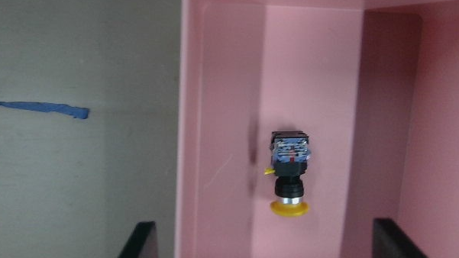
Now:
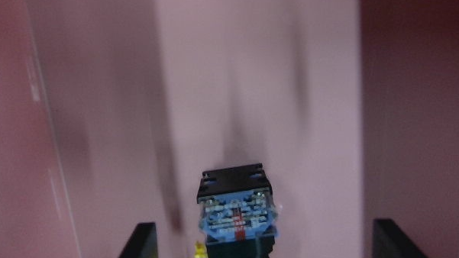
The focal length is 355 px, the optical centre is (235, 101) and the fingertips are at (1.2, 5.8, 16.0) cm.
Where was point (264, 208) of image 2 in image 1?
[306, 147]
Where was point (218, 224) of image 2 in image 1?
[282, 152]
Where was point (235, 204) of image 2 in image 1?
[292, 144]
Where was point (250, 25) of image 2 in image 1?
[307, 62]
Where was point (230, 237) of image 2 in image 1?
[287, 160]
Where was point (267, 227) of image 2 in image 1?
[305, 158]
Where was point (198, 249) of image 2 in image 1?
[266, 169]
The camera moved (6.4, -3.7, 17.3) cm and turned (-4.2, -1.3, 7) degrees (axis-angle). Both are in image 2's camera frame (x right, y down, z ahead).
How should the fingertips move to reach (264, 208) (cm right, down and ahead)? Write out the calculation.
In image 1: (306, 147)
Lens distortion: small
Corrected for the turn = (306, 147) rotated by (4.2, 1.3, -7) degrees = (317, 112)
Parallax in y = 112 - 208 = -96 px
Pixels from centre = 112 - 101 = 11 px
Depth = (focal length × move down - pixels from centre × move ahead) / parallax = (355 × (-3.7) - 11 × 17.3) / (-96) = (-1313.5 - 190.3) / (-96) = -1503.8 / (-96) = 15.7 cm
Right of the camera = (x - centre x) × depth / focal length = (264 - 235) × 15.7 / 355 = 1.3 cm
Down from the camera = (y - centre y) × depth / focal length = (208 - 101) × 15.7 / 355 = 4.7 cm
From the fingertips = (right, down, depth) - fingertips = (1.3, 4.7, 15.7) - (1.2, 5.8, 16.0) = (0.1, -1.1, -0.3) cm
Between the fingers? maybe
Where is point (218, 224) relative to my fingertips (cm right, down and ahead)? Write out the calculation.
In image 1: (282, 152)
Lens distortion: small
Corrected for the turn = (282, 152) rotated by (4.2, 1.3, -7) degrees = (294, 119)
Parallax in y = 119 - 224 = -105 px
Pixels from centre = 119 - 101 = 18 px
Depth = (focal length × move down - pixels from centre × move ahead) / parallax = (355 × (-3.7) - 18 × 17.3) / (-105) = (-1313.5 - 311.4) / (-105) = -1624.9 / (-105) = 15.5 cm
Right of the camera = (x - centre x) × depth / focal length = (218 - 235) × 15.5 / 355 = -0.7 cm
Down from the camera = (y - centre y) × depth / focal length = (224 - 101) × 15.5 / 355 = 5.4 cm
From the fingertips = (right, down, depth) - fingertips = (-0.7, 5.4, 15.5) - (1.2, 5.8, 16.0) = (-1.9, -0.4, -0.5) cm
Between the fingers? yes
